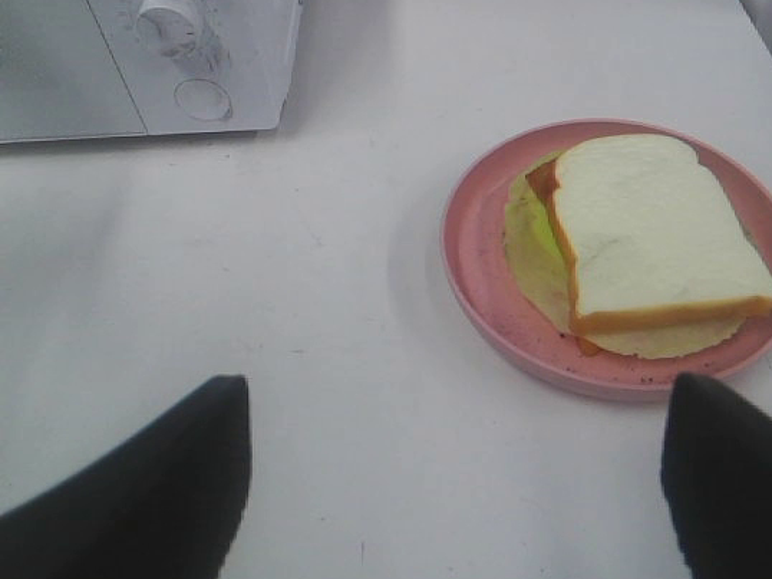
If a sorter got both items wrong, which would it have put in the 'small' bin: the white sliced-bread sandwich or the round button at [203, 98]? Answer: the white sliced-bread sandwich
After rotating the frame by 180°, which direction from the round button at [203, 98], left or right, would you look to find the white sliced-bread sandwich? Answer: left
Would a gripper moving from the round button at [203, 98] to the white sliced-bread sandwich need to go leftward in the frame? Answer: no
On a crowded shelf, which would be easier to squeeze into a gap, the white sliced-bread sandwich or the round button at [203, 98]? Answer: the round button
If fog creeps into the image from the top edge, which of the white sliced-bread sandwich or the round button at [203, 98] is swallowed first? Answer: the round button
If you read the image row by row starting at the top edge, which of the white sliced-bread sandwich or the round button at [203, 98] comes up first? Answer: the round button
